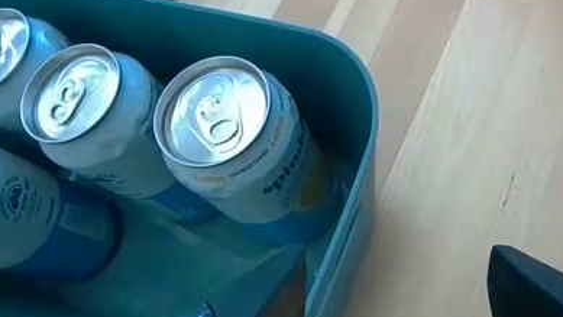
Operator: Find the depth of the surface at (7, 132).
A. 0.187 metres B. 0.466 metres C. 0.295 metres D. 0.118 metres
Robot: C. 0.295 metres
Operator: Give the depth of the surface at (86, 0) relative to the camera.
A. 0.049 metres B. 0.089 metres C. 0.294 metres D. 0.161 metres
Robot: C. 0.294 metres
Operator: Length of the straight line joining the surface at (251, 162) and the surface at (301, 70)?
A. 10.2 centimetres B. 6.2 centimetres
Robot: B. 6.2 centimetres
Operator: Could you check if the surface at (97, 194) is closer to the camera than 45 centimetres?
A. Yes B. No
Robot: A. Yes
